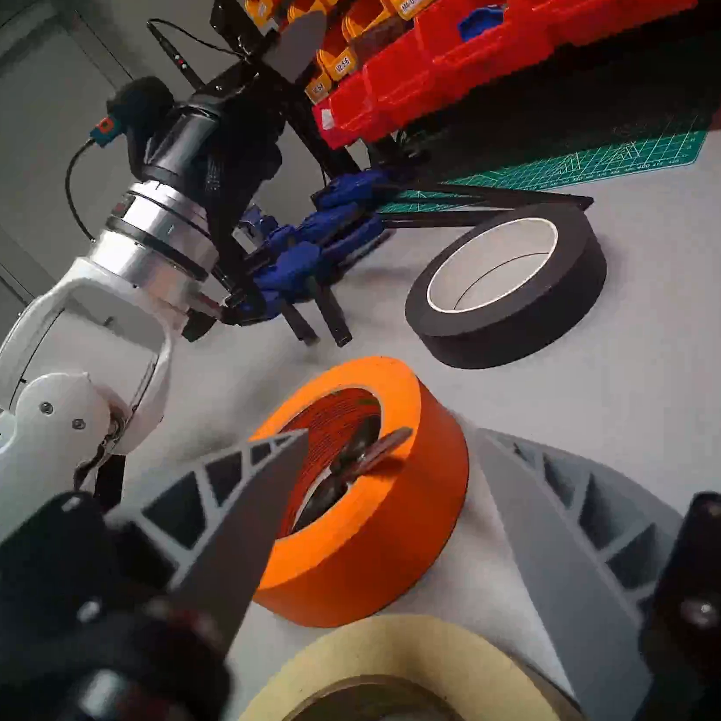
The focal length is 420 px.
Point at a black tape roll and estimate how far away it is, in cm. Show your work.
Location: (482, 322)
Edge pixels: (421, 339), (595, 236)
Size in pixels = √((595 - 421)² + (339 - 236)²) = 202 px
Physical size ≈ 9.8 cm
Distance from the camera = focal length · physical size / size in pixels = 420 · 9.8 / 202 = 20.4 cm
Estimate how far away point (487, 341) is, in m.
0.20
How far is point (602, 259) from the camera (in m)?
0.21
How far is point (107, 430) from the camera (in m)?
0.23
